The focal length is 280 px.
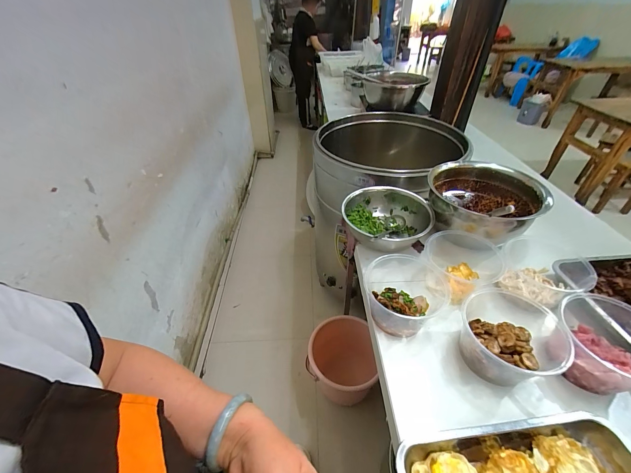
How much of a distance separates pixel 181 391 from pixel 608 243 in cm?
104.5

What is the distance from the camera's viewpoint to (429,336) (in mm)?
596

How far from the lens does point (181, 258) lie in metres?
1.24

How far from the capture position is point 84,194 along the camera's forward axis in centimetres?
71.3

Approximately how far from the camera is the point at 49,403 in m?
0.17

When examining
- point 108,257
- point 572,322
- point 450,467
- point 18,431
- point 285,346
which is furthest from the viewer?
point 285,346

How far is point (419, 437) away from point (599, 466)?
260mm

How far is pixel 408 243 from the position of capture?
0.75 meters

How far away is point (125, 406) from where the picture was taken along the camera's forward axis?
0.708 feet

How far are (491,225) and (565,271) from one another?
20.3 centimetres

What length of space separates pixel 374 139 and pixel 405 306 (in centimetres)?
116.4

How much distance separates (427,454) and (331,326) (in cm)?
81.8

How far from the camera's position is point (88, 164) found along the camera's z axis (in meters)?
0.74

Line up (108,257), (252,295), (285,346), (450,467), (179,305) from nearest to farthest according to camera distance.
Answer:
(450,467), (108,257), (179,305), (285,346), (252,295)

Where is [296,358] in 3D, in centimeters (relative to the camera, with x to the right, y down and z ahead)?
(-9.6, 60.1, 136.1)

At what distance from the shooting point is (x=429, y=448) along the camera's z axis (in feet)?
1.41

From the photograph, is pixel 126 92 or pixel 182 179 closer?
pixel 126 92

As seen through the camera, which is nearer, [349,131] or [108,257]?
[108,257]

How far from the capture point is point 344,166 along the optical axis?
1018 millimetres

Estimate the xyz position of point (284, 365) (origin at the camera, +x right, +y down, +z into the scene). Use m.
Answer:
(-0.152, 0.627, 1.342)

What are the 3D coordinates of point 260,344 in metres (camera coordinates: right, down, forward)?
(-0.286, 0.562, 1.438)

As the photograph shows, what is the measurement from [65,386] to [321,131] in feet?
4.58

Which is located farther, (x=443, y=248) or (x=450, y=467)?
(x=443, y=248)
